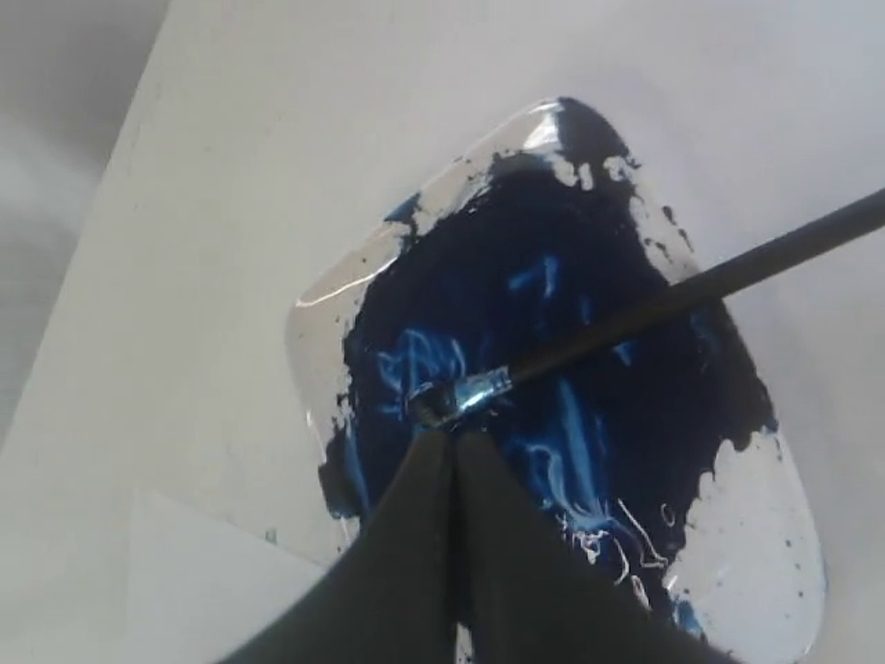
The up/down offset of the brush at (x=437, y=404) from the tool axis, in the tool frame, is 4 inches down.
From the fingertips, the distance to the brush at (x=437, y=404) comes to 9 inches.
